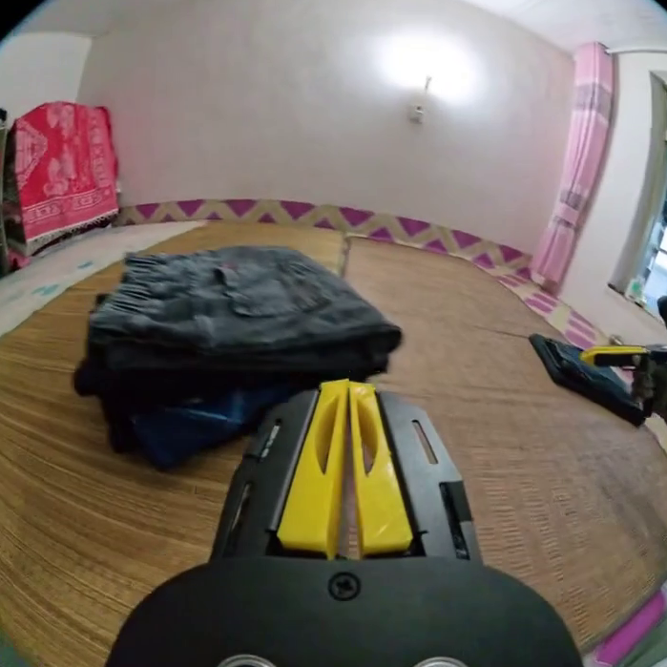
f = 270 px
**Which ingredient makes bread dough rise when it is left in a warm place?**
Yeast

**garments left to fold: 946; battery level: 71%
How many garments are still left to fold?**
There are 946 garments left to fold.

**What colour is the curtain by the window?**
Pink

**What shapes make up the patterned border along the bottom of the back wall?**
The border has a pattern of triangles and zigzags.

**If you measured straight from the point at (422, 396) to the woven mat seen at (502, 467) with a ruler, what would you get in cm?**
17.9 cm.

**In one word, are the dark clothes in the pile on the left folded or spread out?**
Folded

